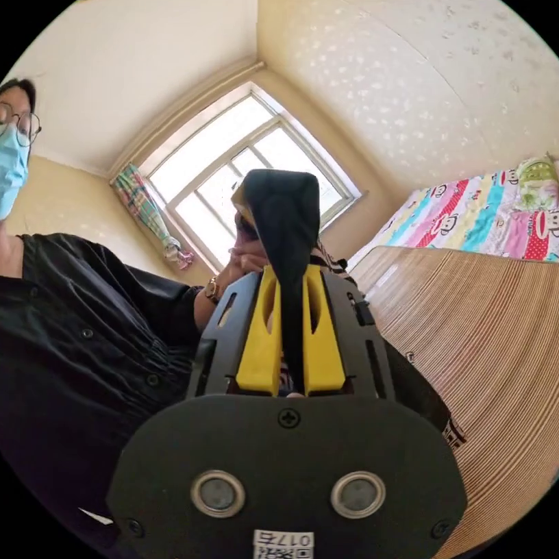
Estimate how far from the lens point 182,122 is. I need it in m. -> Roughly 1.712 metres
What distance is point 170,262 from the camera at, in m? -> Roughly 1.981 metres
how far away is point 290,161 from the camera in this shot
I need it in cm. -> Roughly 215.6 centimetres
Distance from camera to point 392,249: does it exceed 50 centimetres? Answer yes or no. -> Yes
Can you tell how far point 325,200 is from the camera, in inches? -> Roughly 88.9 inches
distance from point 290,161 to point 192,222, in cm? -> Roughly 145.5 centimetres
